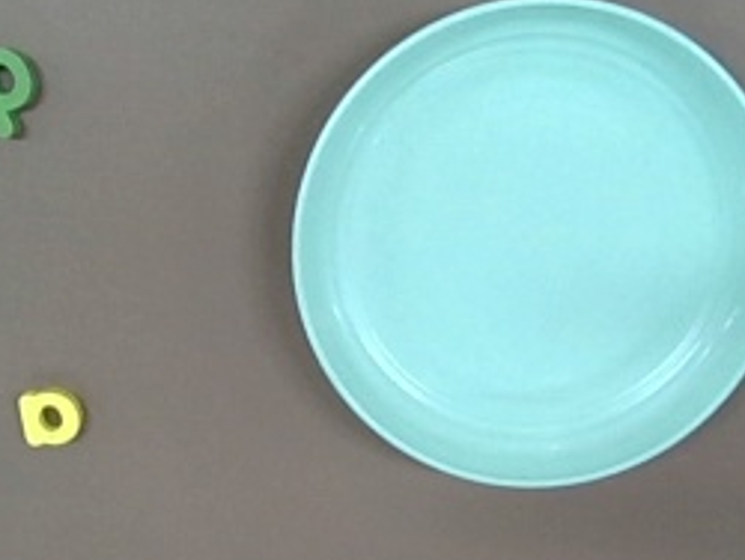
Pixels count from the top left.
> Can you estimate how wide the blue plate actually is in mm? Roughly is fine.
That'd be about 197 mm.
